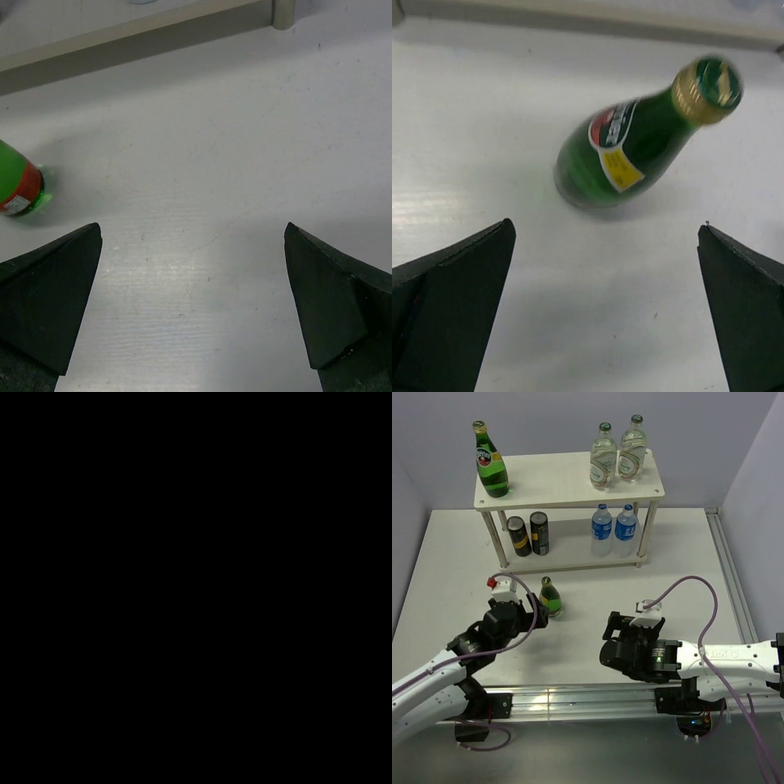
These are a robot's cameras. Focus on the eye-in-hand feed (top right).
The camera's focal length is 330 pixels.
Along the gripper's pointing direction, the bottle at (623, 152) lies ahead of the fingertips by 0.053 meters.
